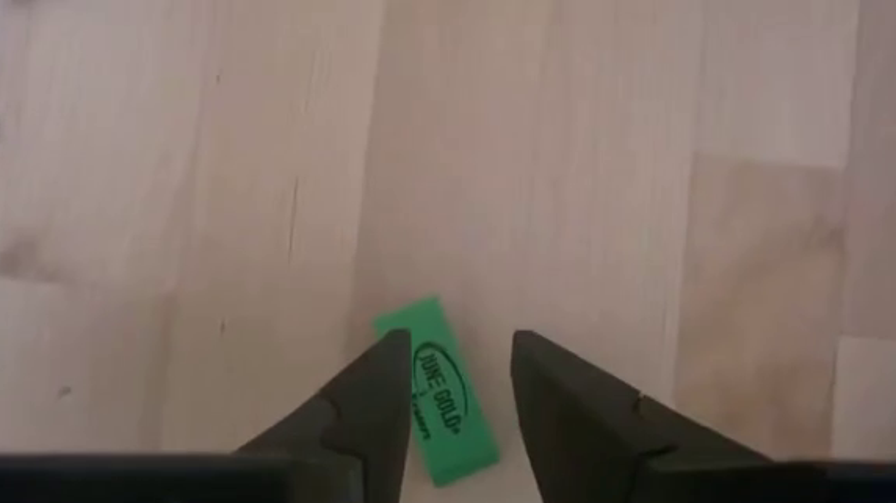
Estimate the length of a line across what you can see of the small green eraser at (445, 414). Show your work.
Actual size ~ 4.6 cm
Endpoints: (404, 308), (468, 473)
Apparent size = sqrt((468 - 404)**2 + (473 - 308)**2) = 177 px
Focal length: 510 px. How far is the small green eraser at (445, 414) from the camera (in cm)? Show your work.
Distance = focal length * actual size / apparent size = 510 * 4.6 / 177 = 13.3 cm
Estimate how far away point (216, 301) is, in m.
0.137
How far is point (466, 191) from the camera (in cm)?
14.2
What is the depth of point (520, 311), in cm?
14.1
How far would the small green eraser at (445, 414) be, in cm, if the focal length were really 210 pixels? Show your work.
Distance = focal length * actual size / apparent size = 210 * 4.6 / 177 = 5.5 cm
